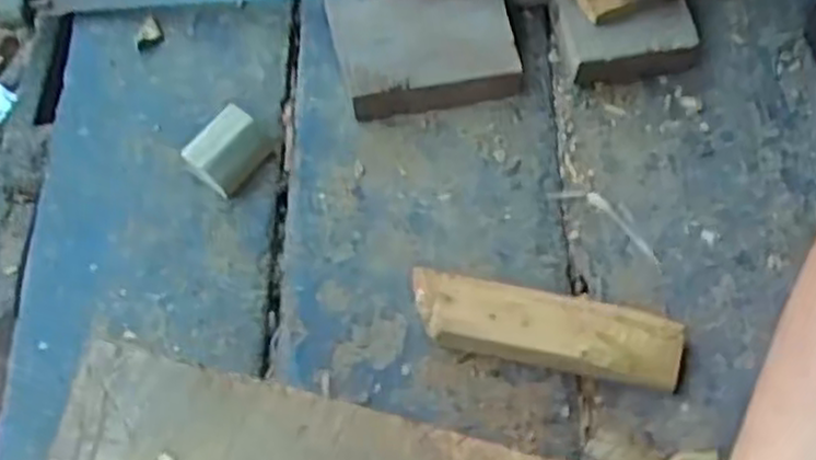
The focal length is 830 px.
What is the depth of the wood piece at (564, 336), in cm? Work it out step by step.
Endpoints: (415, 302), (682, 356)
Physical size ≈ 19.4 cm
Size in the image = √((682 − 415)² + (356 − 302)²) = 272 px
Depth = focal length × physical size ÷ size in the image = 830 × 19.4 ÷ 272 = 59.2 cm
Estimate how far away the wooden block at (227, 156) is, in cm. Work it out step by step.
Endpoints: (199, 178), (256, 121)
Physical size ≈ 6.4 cm
Size in the image = √((256 − 199)² + (178 − 121)²) = 81 px
Depth = focal length × physical size ÷ size in the image = 830 × 6.4 ÷ 81 = 65.6 cm
